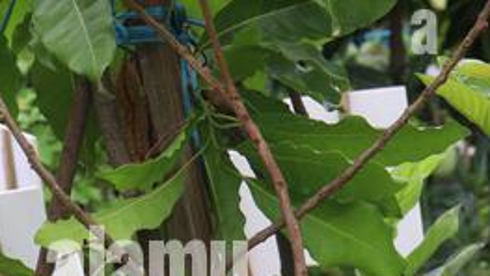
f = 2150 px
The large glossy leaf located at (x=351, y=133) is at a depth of 1.42 meters.
